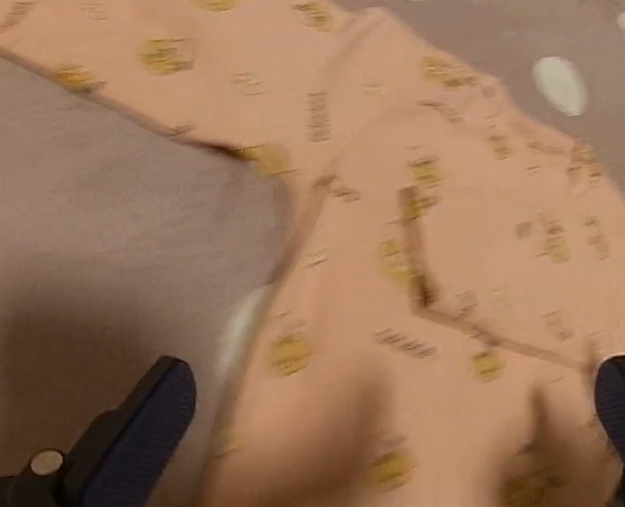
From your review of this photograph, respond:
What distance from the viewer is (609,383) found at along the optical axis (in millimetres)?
90

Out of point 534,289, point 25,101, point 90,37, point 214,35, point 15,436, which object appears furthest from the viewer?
point 534,289

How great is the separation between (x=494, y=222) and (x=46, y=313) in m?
0.245

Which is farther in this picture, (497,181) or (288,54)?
(497,181)

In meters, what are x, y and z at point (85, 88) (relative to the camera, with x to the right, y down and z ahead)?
(-0.105, -0.070, 0.188)

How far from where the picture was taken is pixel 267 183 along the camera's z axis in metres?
0.216

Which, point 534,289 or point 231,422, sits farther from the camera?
point 534,289

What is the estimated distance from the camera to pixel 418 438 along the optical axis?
0.198m

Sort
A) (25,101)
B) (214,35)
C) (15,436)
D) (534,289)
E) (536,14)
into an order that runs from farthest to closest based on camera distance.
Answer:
(536,14) → (534,289) → (214,35) → (25,101) → (15,436)

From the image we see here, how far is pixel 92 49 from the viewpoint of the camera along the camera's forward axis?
195 mm

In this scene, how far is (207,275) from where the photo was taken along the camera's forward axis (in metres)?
0.188

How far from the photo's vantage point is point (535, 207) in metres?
0.302

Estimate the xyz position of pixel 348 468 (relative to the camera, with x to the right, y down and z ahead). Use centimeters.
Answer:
(1.2, 8.7, 17.9)

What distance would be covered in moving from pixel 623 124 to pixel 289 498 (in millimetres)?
489

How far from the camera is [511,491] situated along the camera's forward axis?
0.685 feet

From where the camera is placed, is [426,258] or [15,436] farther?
[426,258]

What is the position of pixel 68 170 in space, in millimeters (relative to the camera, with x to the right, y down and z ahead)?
(-101, -32, 175)

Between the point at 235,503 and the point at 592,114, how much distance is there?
1.503 ft

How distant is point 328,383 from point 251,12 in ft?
0.667

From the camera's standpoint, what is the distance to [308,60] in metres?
0.252

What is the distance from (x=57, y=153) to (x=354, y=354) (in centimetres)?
15.1

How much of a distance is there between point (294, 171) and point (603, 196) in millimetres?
290

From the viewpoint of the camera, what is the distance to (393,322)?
8.50 inches
